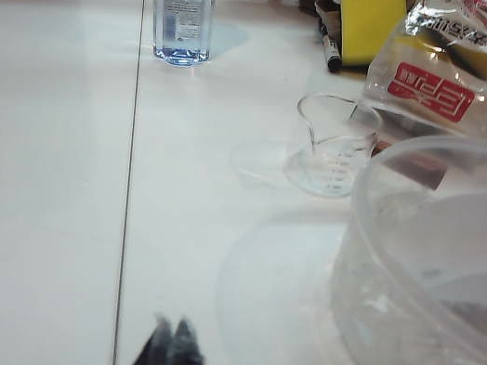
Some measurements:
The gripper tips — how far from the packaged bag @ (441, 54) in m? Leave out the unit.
0.341
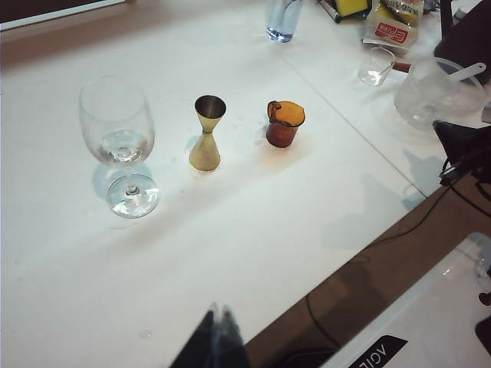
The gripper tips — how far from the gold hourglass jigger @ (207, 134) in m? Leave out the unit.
0.446
